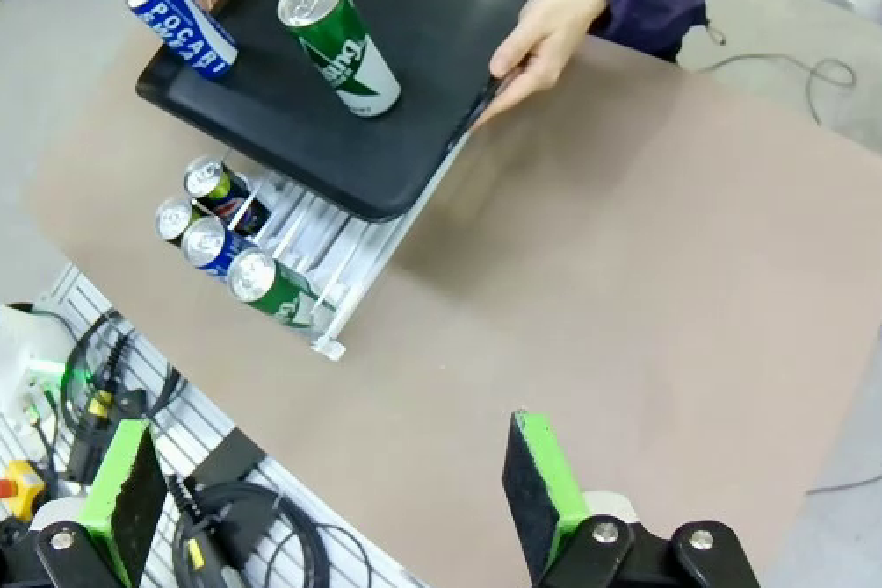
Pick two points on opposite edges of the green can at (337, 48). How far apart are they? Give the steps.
Real size ≈ 5.0 cm
Edges: (315, 63), (366, 29)
Apparent size = √((366 - 315)² + (63 - 29)²) = 61 px
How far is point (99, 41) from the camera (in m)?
2.819
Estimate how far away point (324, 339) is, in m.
0.665
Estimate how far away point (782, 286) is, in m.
0.500
